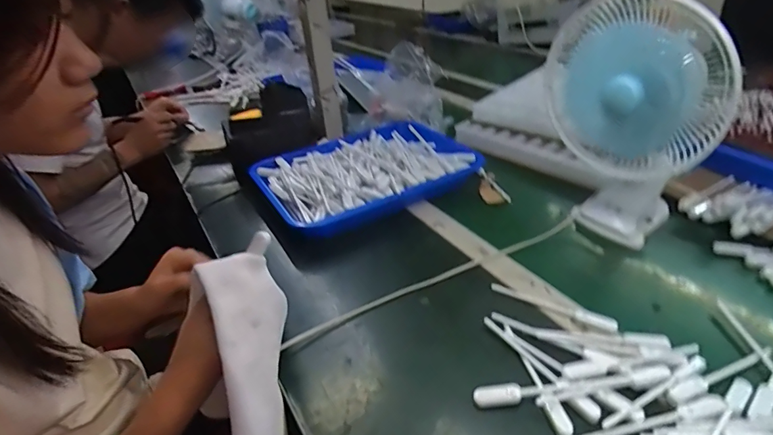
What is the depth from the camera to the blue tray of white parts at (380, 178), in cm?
79.3
